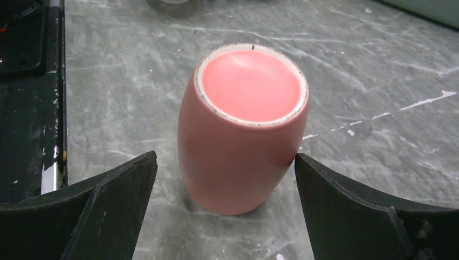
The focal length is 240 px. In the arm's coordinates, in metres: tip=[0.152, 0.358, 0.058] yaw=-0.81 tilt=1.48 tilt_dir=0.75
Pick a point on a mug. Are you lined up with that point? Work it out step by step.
Mug: pixel (243, 127)
Going straight down, the gripper lands at: (224, 158)
Error right in the picture ≈ 0.005 m
Error up in the picture ≈ -0.010 m, after correcting for the viewing angle (in raw pixels, the point is above the landing spot)
Picture right, in the arm's axes = (cos(yaw), sin(yaw)) = (cos(-0.81), sin(-0.81)) = (0.689, -0.724)
Picture up, in the arm's axes = (-sin(yaw), cos(yaw)) = (0.724, 0.689)
Move = error right × picture right + error up × picture up = 0.005 × (0.689, -0.724) + (-0.010) × (0.724, 0.689) = (-0.004, -0.011) m
Goal = tip + move = (0.152, 0.358) + (-0.004, -0.011) = (0.148, 0.347) m
Distance to move = √((-0.004)² + (-0.011)²) = 0.012 m
Lined up (within 0.02 m)? 0.012 < 0.02, so yes
